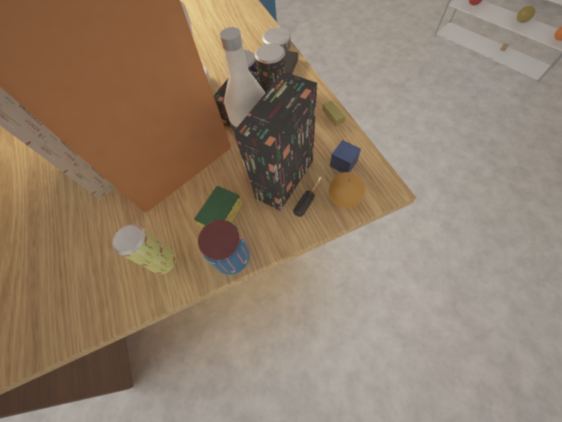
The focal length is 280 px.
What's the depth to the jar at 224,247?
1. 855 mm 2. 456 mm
2
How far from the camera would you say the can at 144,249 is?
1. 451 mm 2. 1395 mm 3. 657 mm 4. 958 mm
1
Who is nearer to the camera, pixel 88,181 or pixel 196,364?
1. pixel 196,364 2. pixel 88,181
2
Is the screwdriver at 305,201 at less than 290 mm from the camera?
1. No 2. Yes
1
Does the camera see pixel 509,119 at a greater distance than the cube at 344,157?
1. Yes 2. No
1
